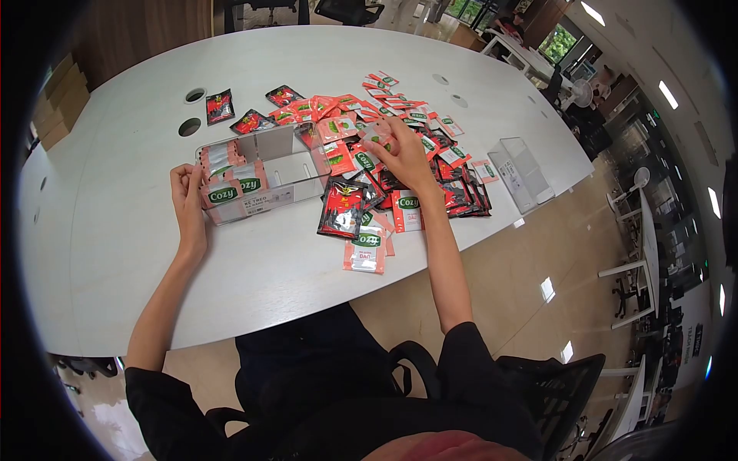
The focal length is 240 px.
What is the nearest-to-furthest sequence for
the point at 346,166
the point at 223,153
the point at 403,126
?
1. the point at 223,153
2. the point at 403,126
3. the point at 346,166

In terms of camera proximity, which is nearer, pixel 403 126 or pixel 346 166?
pixel 403 126

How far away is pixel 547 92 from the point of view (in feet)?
5.669

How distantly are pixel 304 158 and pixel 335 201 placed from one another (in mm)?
112

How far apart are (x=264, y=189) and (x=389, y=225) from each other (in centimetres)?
21.4

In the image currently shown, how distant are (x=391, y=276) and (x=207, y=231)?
31.1cm

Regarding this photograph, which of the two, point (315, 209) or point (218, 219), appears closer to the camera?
point (218, 219)

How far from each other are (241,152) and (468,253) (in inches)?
47.74

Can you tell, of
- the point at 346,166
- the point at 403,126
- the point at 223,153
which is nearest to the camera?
the point at 223,153

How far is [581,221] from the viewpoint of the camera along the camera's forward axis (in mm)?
1913

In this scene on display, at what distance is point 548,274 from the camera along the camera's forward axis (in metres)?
1.513

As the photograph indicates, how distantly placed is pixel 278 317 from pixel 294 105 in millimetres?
420

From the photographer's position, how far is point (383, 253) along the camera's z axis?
0.374 metres

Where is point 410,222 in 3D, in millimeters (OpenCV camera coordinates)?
(54, 15, 427)

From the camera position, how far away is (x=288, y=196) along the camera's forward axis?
34.6 centimetres

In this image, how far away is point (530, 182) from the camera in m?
0.604

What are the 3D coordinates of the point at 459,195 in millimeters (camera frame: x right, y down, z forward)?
(163, -39, 472)

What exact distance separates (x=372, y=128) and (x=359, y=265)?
0.755 feet

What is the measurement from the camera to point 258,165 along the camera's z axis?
315 millimetres

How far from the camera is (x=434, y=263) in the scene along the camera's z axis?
0.384 meters

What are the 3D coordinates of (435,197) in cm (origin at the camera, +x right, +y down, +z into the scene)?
(9.3, -2.8, 39.2)

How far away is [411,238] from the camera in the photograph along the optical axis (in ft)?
1.377
